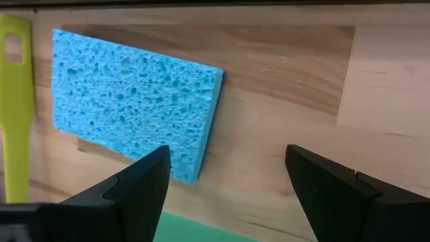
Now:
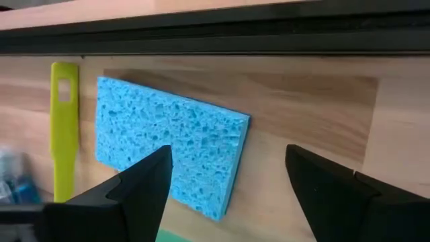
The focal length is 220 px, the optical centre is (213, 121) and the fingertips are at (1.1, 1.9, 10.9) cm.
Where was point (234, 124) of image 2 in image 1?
[207, 76]
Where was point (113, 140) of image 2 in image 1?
[73, 103]
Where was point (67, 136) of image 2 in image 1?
[19, 103]
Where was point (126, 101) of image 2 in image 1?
[87, 57]
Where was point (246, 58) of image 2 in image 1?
[221, 8]
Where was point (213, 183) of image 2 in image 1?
[184, 142]
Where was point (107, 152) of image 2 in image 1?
[66, 117]
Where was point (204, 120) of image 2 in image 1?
[175, 73]
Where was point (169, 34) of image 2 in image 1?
out of view
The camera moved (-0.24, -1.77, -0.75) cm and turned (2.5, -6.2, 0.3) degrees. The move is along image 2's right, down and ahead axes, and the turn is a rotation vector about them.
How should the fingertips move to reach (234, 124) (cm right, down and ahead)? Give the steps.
In image 1: (207, 76)
Lens distortion: small
Without the rotation = (207, 76) rotated by (-2.5, 6.2, -0.3) degrees = (231, 86)
Shift in y = 86 − 124 = -38 px
Pixels from centre = 86 − 121 = -35 px
Depth = (focal length × move down − pixels from centre × move ahead) ÷ shift = (220 × (-1.77) − (-35) × (-0.75)) ÷ (-38) = (-389.4 − 26.25) ÷ (-38) = -415.65 ÷ (-38) = 10.9 cm
Right of the camera = (x − centre x) × depth ÷ focal length = (234 − 213) × 10.9 ÷ 220 = 1.0 cm
Down from the camera = (y − centre y) × depth ÷ focal length = (124 − 121) × 10.9 ÷ 220 = 0.1 cm
From the fingertips = (right, down, depth) − fingertips = (1.0, 0.1, 10.9) − (1.1, 1.9, 10.9) = (-0.1, -1.8, 0.0) cm
Between the fingers? maybe
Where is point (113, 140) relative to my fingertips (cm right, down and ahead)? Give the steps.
In image 1: (73, 103)
Lens distortion: small
Without the rotation = (73, 103) rotated by (-2.5, 6.2, -0.3) degrees = (105, 114)
Shift in y = 114 − 140 = -26 px
Pixels from centre = 114 − 121 = -7 px
Depth = (focal length × move down − pixels from centre × move ahead) ÷ shift = (220 × (-1.77) − (-7) × (-0.75)) ÷ (-26) = (-389.4 − 5.25) ÷ (-26) = -394.65 ÷ (-26) = 15.2 cm
Right of the camera = (x − centre x) × depth ÷ focal length = (113 − 213) × 15.2 ÷ 220 = -6.9 cm
Down from the camera = (y − centre y) × depth ÷ focal length = (140 − 121) × 15.2 ÷ 220 = 1.3 cm
From the fingertips = (right, down, depth) − fingertips = (-6.9, 1.3, 15.2) − (1.1, 1.9, 10.9) = (-8.0, -0.6, 4.3) cm
Between the fingers? no
